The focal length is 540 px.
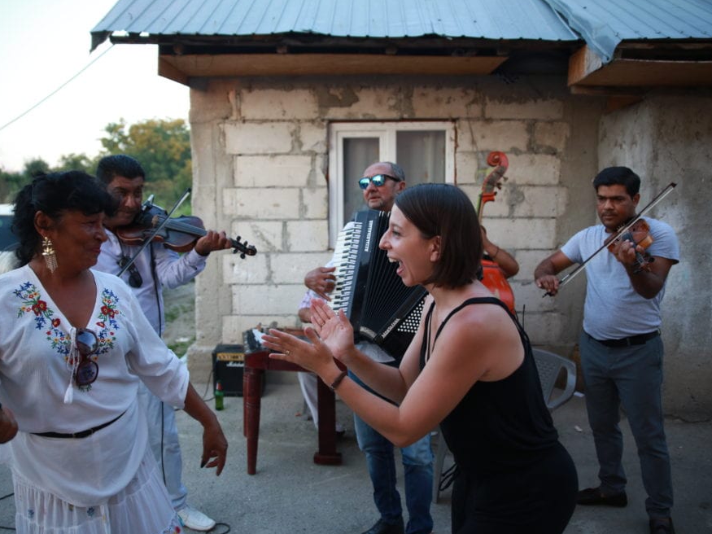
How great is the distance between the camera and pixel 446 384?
5.20 ft

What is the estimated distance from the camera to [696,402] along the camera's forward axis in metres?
4.76

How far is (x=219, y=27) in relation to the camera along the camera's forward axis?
421 cm

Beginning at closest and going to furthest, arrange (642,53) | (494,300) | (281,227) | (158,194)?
(494,300) → (642,53) → (281,227) → (158,194)

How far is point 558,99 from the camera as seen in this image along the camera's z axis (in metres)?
5.24

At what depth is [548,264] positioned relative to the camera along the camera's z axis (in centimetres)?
365

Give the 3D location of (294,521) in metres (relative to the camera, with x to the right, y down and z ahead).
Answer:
(-0.38, 1.56, 3.32)

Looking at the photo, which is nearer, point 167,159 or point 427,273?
point 427,273

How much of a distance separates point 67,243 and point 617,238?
111 inches

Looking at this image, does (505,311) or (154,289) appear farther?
(154,289)

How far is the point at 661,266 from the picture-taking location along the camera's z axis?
120 inches

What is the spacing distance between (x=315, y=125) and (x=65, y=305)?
375 centimetres

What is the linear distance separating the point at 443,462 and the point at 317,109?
3.35 m

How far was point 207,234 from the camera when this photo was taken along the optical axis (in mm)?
3321

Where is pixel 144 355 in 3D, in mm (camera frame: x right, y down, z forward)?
(-796, 332, 2018)

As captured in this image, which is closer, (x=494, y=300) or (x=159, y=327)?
(x=494, y=300)

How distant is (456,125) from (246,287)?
257cm

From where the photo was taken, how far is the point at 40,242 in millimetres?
1831

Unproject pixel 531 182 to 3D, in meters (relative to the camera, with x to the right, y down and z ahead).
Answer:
(1.68, -0.81, 5.30)

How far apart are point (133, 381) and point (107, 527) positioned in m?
0.49

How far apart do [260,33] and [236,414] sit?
3191 millimetres

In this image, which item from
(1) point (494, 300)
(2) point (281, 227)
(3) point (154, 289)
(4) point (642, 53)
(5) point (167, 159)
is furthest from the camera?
(5) point (167, 159)

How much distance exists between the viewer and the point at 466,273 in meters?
1.71
